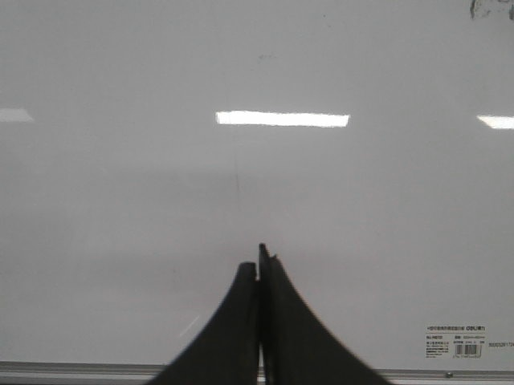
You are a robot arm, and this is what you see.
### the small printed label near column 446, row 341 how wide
About 0.028 m.

